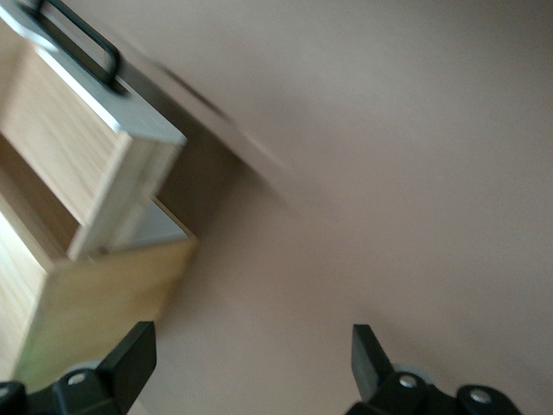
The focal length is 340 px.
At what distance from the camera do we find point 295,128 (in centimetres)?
40.1

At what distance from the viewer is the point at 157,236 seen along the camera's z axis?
1.459ft

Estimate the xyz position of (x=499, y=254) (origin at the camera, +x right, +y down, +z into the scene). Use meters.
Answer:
(0.207, 0.043, 0.310)

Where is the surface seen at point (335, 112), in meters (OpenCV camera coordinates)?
(0.064, -0.108, 0.376)

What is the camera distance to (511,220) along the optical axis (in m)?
0.304

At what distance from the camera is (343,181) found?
0.378 metres

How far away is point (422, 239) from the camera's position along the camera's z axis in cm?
34.2

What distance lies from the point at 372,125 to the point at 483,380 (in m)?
0.278

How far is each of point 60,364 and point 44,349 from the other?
0.179ft

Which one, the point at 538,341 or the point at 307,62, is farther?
the point at 307,62

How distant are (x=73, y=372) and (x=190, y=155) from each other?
1.328 feet

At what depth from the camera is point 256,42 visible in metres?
0.419

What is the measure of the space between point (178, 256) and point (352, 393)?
0.289 meters

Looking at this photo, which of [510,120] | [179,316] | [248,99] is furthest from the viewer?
[179,316]

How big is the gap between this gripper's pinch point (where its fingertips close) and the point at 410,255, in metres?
0.238

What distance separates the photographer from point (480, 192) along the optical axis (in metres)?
0.314

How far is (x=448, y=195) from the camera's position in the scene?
12.88 inches

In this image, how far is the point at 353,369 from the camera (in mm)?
145

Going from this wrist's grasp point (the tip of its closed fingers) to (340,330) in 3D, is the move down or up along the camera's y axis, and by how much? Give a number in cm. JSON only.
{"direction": "down", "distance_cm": 8.4}

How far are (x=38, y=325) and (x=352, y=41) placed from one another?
449mm

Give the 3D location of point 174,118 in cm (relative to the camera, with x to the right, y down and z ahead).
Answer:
(-15.4, -13.4, 49.6)

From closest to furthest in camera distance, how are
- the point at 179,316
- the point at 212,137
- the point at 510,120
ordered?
the point at 510,120 → the point at 212,137 → the point at 179,316

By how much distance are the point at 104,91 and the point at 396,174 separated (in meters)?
0.317

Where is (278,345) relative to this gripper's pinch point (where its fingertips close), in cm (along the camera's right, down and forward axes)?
(1.1, 12.0, 27.5)

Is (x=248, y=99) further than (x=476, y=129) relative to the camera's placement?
Yes

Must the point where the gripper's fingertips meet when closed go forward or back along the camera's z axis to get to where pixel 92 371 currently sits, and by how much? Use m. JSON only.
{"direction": "back", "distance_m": 0.049}

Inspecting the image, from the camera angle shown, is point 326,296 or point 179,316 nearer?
point 326,296
